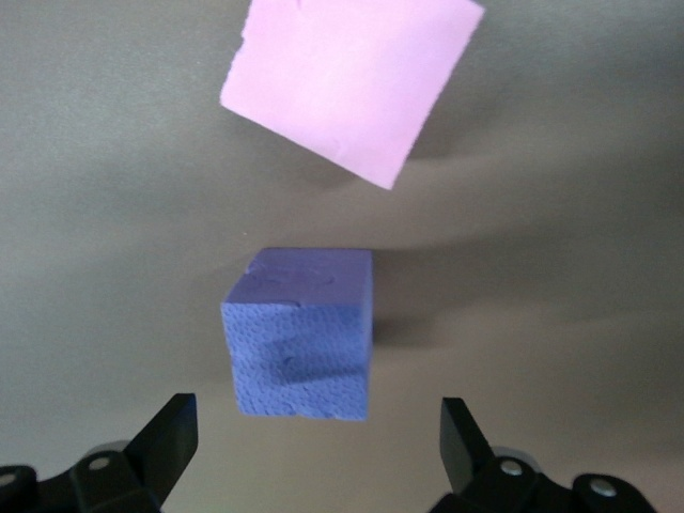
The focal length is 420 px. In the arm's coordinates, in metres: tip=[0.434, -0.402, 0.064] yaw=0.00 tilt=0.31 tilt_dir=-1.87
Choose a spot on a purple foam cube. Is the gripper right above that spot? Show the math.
Purple foam cube: pixel (300, 335)
Where the gripper would land: (323, 396)
Gap right in the picture ≈ -0.008 m
Gap up in the picture ≈ 0.031 m
Picture right, in the arm's axes = (cos(yaw), sin(yaw)) = (cos(0.00), sin(0.00)) = (1.000, 0.000)
Picture up, in the arm's axes = (-sin(yaw), cos(yaw)) = (0.000, 1.000)
Move = gap right × picture right + gap up × picture up = -0.008 × (1.000, 0.000) + 0.031 × (0.000, 1.000) = (-0.008, 0.031) m
Goal = tip + move = (0.434, -0.402) + (-0.008, 0.031) = (0.426, -0.371) m
Length of the move = √((-0.008)² + 0.031²) = 0.032 m
Lined up (within 0.02 m)? 0.032 ≥ 0.02, so no
